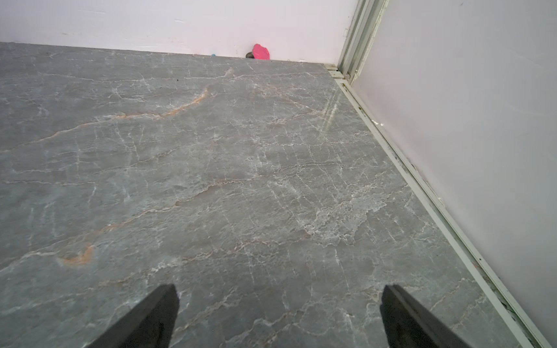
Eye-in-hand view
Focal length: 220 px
Distance of the spot at (x=396, y=161) relative to the spot at (x=204, y=197) (mm)? Digits only.
236
I need to know if the spot at (x=167, y=198) is closer than 90 mm to the camera. Reply YES or NO.
NO.
What's the depth of the spot at (x=204, y=197) in this frame (mm)? Digits only.
198
Can you tell how far the spot at (x=326, y=121) is from the camera (mm)? Digits only.
308
